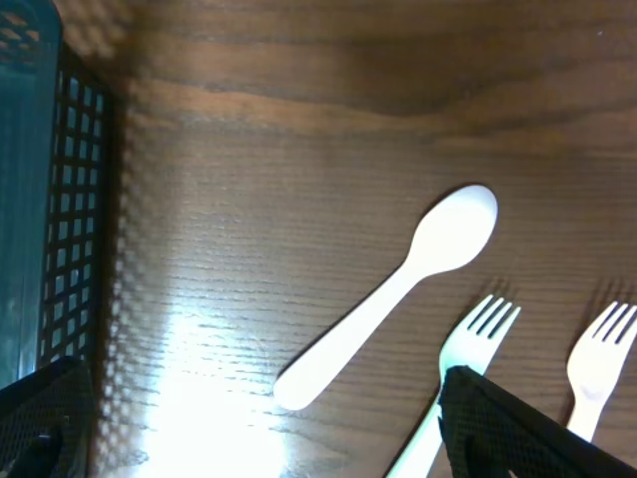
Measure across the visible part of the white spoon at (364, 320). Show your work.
Actual size ≈ 16.3 cm
Edge pixels: (280, 405), (491, 194)
Size in the image = √((491 − 280)² + (405 − 194)²) = 298 px
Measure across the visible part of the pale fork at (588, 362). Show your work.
Actual size ≈ 2.6 cm
Edge pixels: (571, 355), (619, 375)
Size in the image = √((619 − 571)² + (375 − 355)²) = 52 px
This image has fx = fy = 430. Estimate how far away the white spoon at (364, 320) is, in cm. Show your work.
Distance = focal length × actual size / size in the image = 430 × 16.3 / 298 = 23.5 cm
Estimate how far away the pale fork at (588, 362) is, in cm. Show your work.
Distance = focal length × actual size / size in the image = 430 × 2.6 / 52 = 21.5 cm
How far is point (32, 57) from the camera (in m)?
0.220
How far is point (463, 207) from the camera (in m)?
0.225
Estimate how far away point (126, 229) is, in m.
0.242
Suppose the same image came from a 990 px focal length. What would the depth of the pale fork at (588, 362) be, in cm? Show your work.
Distance = focal length × actual size / size in the image = 990 × 2.6 / 52 = 49.5 cm
